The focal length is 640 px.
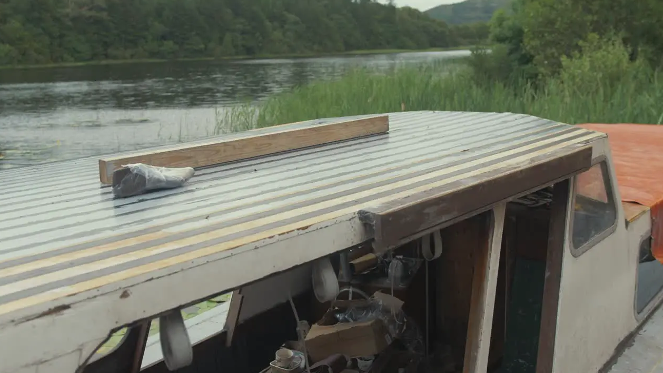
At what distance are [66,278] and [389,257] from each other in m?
2.52

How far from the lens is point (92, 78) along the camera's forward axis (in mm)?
33402

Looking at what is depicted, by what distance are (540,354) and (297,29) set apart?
195 ft

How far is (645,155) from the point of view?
4.99m

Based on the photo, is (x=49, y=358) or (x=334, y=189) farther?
(x=334, y=189)

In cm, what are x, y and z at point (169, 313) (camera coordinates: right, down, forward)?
(-38, 29, 148)

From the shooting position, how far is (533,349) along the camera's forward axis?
340cm

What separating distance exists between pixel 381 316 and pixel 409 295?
30 cm

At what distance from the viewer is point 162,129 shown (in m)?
17.8

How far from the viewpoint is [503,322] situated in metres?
3.53

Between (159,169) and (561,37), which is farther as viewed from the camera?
(561,37)

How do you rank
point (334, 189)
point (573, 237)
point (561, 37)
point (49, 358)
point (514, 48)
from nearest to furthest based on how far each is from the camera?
point (49, 358) < point (334, 189) < point (573, 237) < point (561, 37) < point (514, 48)

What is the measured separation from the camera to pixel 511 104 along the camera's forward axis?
36.7ft

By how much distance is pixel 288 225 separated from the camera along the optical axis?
1.83 meters

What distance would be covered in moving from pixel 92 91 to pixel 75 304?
2774 centimetres

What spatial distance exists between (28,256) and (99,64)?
156ft

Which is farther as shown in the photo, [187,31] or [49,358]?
[187,31]

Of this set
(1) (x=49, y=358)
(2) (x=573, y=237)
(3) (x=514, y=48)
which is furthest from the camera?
(3) (x=514, y=48)

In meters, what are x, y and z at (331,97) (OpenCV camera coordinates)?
(0.00, -1.84, 13.16)

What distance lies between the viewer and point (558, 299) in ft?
9.82

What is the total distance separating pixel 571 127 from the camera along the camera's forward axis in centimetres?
364

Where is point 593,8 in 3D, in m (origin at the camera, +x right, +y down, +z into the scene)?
(8.24, -5.58, 19.94)

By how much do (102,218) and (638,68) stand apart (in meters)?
15.8
